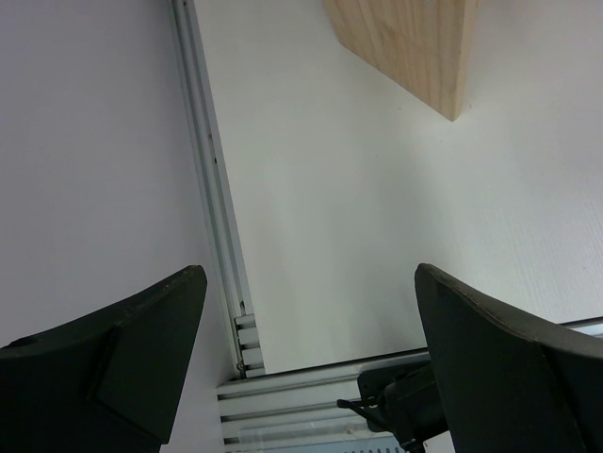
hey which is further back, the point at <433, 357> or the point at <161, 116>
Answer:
The point at <161, 116>, it's more distant.
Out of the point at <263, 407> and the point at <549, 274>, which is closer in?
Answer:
The closer one is the point at <549, 274>.
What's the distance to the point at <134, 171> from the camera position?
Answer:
Looks like 48.7 cm.
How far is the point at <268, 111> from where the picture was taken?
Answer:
The point at <268, 111> sits about 54.9 cm away.
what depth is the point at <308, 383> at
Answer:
48.9 cm, roughly.
